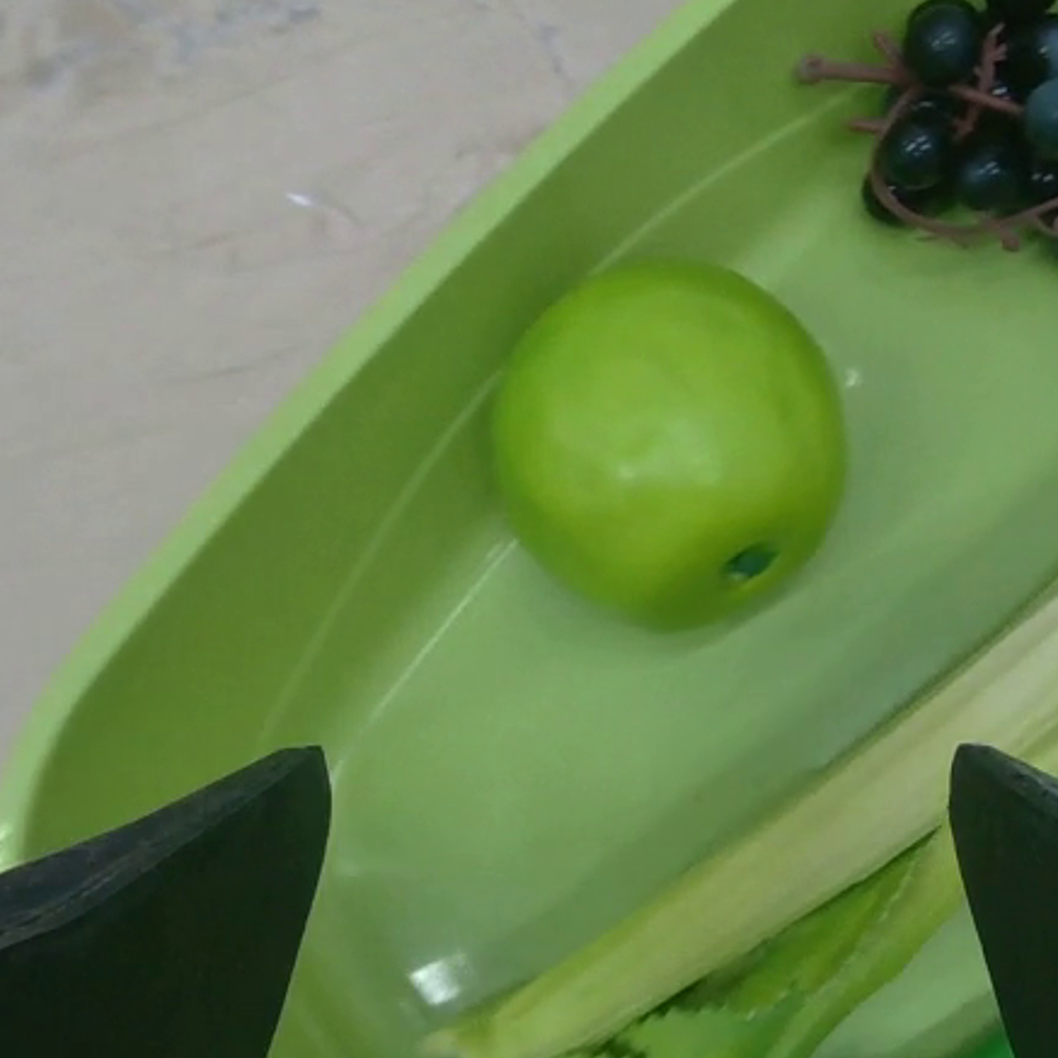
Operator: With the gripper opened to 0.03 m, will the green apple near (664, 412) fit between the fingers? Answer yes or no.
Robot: no
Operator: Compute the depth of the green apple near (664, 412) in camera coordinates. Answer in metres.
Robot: 0.210
